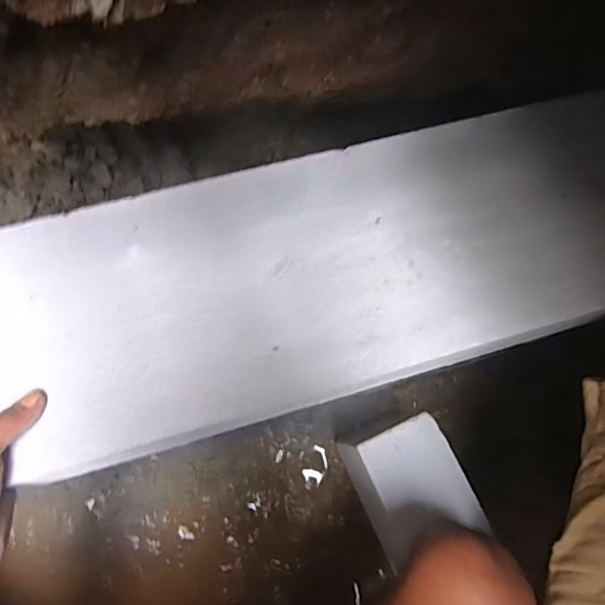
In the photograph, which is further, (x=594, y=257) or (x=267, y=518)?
(x=267, y=518)

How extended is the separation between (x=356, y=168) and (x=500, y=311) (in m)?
0.169

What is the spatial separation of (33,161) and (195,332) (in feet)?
1.263

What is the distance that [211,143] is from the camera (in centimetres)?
72.1

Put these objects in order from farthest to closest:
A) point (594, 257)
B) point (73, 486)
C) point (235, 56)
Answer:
point (73, 486) > point (594, 257) > point (235, 56)

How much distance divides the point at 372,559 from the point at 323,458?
0.151 meters

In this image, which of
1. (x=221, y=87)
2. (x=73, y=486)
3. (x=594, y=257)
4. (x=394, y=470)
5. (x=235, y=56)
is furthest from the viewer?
(x=73, y=486)

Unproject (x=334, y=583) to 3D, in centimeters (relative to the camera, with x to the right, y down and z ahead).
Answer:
(4.5, 39.8, 71.0)

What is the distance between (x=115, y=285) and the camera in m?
0.385

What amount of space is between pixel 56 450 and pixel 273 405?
0.157 meters

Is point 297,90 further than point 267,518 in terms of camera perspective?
No

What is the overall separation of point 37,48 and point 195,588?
719 mm

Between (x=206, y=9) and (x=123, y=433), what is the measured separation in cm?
28.3

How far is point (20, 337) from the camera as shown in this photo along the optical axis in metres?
0.364

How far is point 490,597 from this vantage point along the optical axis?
0.368 metres

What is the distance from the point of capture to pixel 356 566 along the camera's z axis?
27.90 inches

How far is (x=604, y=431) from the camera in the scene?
400mm

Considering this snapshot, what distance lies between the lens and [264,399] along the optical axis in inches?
14.65

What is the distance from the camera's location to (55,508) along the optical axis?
2.324ft

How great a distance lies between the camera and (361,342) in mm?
385

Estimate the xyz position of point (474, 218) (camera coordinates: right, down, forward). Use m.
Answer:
(0.147, -0.072, 0.425)

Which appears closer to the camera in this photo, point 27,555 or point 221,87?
point 221,87

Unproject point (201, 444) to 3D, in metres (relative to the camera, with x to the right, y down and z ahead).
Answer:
(-0.153, 0.212, 0.736)
